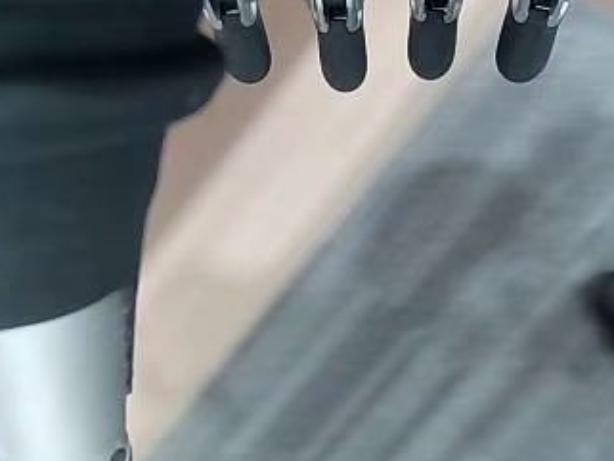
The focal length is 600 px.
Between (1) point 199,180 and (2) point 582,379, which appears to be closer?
(2) point 582,379

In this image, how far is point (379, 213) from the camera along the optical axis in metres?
0.652

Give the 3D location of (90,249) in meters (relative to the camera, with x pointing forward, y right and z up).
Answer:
(0.059, -0.021, -0.002)

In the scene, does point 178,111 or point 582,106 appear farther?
point 582,106

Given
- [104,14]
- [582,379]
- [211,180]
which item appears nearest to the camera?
[104,14]

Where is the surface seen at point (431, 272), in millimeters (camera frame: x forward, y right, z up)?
(630, 131, -44)

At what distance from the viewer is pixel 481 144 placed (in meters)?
0.622

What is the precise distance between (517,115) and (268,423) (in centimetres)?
42.4

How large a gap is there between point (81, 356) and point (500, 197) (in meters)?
0.589

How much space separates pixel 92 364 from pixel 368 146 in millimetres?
557

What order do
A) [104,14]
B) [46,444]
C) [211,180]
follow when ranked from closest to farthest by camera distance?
[104,14] < [46,444] < [211,180]

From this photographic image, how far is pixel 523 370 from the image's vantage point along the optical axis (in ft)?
1.951

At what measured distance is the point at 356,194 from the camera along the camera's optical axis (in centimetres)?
66.1

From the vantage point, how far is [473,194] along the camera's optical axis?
2.038ft

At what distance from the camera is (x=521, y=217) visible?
0.604 meters

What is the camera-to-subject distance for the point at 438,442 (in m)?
0.616

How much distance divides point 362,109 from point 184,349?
0.314 meters

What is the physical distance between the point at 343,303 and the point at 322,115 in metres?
0.203

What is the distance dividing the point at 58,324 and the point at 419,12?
0.138m

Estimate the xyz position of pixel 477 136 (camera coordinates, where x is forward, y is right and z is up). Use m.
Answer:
(0.623, 0.178, 0.098)

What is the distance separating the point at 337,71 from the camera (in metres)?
0.183

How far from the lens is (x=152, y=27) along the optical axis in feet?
0.177

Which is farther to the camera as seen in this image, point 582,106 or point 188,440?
point 188,440
